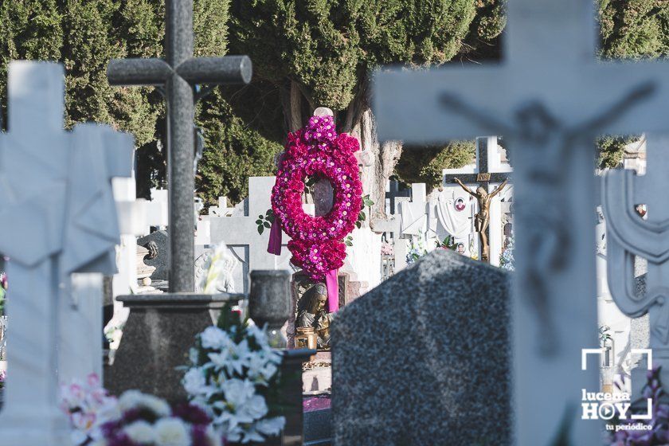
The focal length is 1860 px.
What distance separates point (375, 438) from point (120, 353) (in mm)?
1670

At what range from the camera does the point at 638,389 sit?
9.37 meters

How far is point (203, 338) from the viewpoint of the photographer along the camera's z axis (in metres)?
8.35

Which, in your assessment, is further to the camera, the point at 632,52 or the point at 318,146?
the point at 632,52

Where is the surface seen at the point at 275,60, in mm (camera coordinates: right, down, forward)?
(-1165, -3242, 36983)

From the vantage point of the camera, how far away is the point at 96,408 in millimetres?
7655

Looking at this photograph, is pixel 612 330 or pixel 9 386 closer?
pixel 9 386

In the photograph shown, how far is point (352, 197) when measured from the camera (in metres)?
18.7

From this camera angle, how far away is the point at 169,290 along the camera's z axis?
10.6 m

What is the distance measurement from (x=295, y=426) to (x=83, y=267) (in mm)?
2449

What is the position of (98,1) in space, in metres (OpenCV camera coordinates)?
(-4.28, -4.02, 33.64)

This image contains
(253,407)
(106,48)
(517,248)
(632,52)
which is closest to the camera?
(517,248)

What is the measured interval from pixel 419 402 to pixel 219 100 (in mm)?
43987

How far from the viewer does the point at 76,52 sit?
33.4m

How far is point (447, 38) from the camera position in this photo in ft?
121

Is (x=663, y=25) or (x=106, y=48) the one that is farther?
(x=663, y=25)

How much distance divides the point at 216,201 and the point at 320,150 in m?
36.7

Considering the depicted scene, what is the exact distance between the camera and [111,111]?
35556mm

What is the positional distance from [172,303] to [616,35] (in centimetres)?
3573

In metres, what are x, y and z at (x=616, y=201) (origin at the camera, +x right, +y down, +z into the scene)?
(1.45, -0.11, 9.58)

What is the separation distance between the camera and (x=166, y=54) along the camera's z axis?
35.7 ft

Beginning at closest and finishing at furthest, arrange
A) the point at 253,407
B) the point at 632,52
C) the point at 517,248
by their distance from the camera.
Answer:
the point at 517,248, the point at 253,407, the point at 632,52

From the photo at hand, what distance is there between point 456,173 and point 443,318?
904 inches
